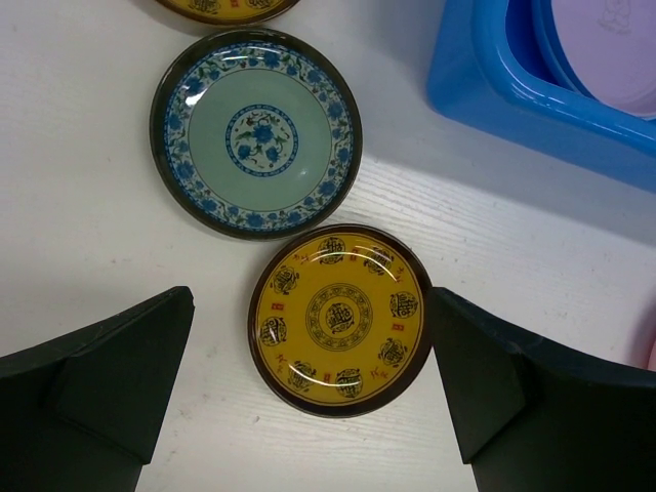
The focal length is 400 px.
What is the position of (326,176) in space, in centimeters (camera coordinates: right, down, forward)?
(-0.3, -5.7, 30.8)

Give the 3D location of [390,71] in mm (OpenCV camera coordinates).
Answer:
(48, -146, 323)

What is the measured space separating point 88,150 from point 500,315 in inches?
13.93

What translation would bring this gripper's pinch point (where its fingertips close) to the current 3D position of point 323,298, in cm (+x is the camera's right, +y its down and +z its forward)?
(0.0, 2.1, 16.5)

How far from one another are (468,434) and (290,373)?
21.2 cm

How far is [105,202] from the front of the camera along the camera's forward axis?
0.906ft

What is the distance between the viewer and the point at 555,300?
373 millimetres

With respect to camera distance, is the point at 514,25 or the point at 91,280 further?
the point at 514,25

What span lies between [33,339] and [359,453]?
258 millimetres

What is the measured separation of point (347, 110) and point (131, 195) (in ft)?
0.55

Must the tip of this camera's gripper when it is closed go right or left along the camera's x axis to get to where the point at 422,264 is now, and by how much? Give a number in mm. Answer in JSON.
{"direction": "right", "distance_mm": 79}

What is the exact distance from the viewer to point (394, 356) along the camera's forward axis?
329mm

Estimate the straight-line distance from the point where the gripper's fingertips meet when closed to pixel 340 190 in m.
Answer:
0.16

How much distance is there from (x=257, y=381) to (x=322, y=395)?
0.168 ft

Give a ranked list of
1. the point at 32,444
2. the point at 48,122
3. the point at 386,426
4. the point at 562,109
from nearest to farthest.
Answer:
the point at 32,444, the point at 562,109, the point at 48,122, the point at 386,426

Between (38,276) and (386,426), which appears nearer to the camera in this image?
(38,276)

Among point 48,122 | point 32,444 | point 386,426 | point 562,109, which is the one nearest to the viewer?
point 32,444

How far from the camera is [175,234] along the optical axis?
0.29 meters

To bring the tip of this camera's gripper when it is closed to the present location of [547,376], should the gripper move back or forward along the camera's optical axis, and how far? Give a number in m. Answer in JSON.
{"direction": "back", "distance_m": 0.077}

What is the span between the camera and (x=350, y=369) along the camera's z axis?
12.69 inches

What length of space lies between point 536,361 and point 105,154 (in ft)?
0.96

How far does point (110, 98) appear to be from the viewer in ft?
0.90

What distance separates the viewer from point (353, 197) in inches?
12.61

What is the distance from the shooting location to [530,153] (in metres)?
0.36

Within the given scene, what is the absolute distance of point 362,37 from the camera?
0.32 m

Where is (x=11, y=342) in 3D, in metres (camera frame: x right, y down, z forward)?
(-0.214, 0.061, 0.266)

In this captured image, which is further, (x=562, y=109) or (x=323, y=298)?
(x=323, y=298)
